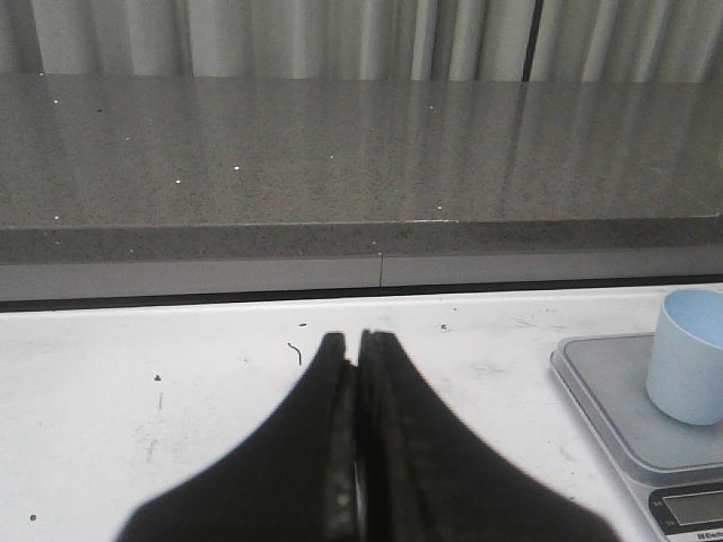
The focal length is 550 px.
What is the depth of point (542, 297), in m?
0.632
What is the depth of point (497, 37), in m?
1.156
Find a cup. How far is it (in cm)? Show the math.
Pixel: (684, 384)
Opposite edges: (684, 289), (684, 421)
Size in pixels = 421 - 289 = 132 px
Physical size ≈ 9.9 cm
Distance from the camera = focal length * physical size / size in pixels = 550 * 9.9 / 132 = 41.2 cm
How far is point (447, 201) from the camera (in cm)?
62.7
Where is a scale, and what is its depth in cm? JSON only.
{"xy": [667, 460], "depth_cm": 39.6}
